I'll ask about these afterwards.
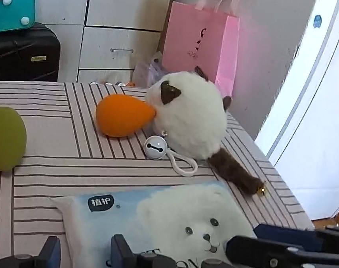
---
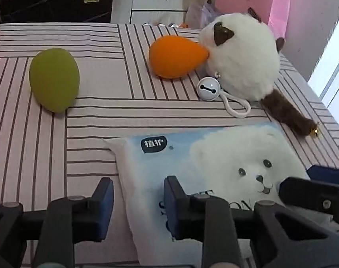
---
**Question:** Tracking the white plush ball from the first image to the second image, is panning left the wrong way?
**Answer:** yes

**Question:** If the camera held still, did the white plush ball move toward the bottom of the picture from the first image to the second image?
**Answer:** no

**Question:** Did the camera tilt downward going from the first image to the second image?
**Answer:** yes

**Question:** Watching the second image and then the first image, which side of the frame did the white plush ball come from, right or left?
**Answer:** right

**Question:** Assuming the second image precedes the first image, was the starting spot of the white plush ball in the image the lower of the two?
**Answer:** no

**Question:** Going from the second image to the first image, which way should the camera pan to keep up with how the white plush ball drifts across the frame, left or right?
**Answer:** left

